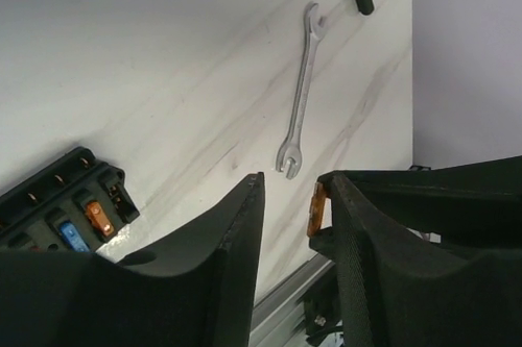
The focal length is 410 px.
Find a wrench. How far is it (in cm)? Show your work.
Pixel: (289, 157)
Endpoints: (286, 176), (317, 4)
Size in the image = √((317 − 286)² + (176 − 4)²) = 175 px
Physical size ≈ 17.2 cm
Distance = focal length × physical size / size in the image = 410 × 17.2 / 175 = 40.3 cm
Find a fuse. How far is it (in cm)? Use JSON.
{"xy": [71, 236], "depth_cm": 19.3}
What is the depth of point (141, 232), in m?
0.268
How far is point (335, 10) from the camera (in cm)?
44.1
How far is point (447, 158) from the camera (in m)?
0.672
